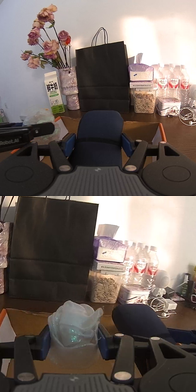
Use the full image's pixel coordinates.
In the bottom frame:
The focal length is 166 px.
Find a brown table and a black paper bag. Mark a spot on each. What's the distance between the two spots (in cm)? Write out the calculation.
Brown table: at (186, 323), depth ≈ 47.7 cm
Black paper bag: at (51, 248), depth ≈ 48.9 cm
Difference in the image plane ≈ 52.6 cm
Depth difference = 48.9 − 47.7 = 1.2 cm
Straight-line distance = √(difference in the image plane² + depth difference²) = √(52.6² + 1.2²) = 52.6 cm
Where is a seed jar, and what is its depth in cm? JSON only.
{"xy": [104, 286], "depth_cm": 54.4}
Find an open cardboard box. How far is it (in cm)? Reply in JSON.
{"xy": [23, 317], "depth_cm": 31.7}
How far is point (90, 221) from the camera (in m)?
0.469
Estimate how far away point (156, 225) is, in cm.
61.4
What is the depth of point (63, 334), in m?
0.123
